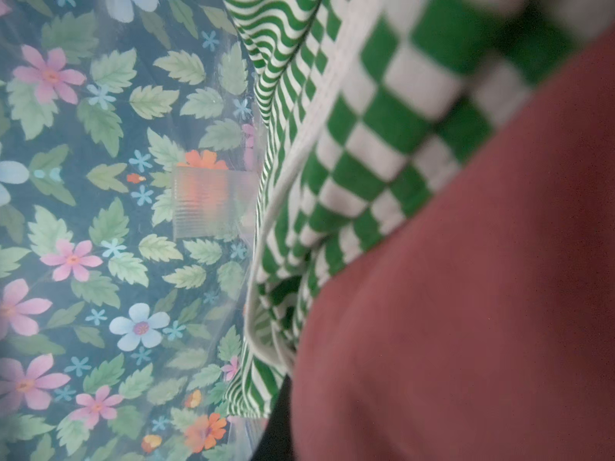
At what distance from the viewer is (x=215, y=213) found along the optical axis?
1.597 feet

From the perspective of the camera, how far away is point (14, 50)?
33.3cm

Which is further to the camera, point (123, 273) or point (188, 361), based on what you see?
point (188, 361)

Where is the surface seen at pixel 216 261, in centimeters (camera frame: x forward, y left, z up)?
(51.5, 17.9, -5.7)

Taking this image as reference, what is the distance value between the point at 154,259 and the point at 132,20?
345mm

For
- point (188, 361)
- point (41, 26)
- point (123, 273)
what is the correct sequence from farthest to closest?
point (188, 361), point (123, 273), point (41, 26)

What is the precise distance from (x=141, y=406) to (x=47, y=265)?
0.307 m

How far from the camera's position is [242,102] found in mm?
456

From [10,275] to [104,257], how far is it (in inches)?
4.48

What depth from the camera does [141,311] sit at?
0.478 m

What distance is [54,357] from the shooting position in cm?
43.6

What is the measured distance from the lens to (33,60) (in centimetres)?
34.3

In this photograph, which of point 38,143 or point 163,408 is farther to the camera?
point 163,408

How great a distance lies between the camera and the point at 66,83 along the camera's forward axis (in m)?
0.361

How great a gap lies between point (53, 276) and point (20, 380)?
16.9cm

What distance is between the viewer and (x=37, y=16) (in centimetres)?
33.4

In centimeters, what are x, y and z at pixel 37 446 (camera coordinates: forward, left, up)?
(45.6, 46.3, -34.6)

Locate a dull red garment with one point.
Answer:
(492, 300)
